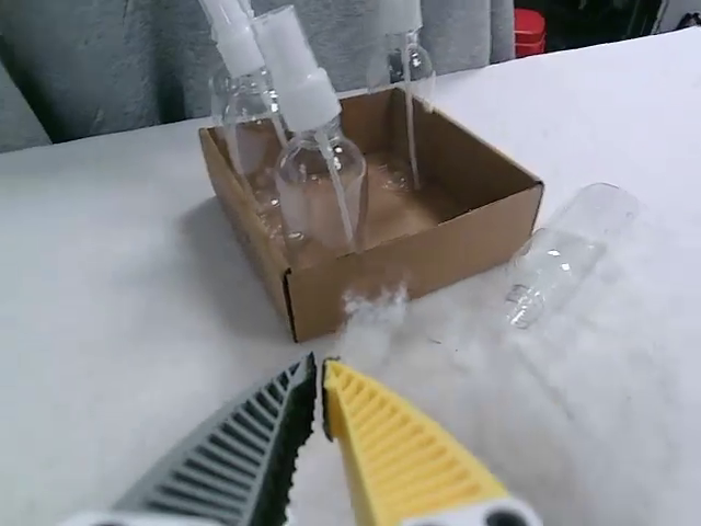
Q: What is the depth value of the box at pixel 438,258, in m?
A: 0.262 meters
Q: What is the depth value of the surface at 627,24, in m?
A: 1.746 meters
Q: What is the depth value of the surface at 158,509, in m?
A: 0.078 meters
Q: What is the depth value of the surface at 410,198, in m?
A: 0.347 meters
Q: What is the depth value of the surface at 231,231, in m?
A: 0.326 meters
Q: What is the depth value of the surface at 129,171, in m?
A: 0.382 meters
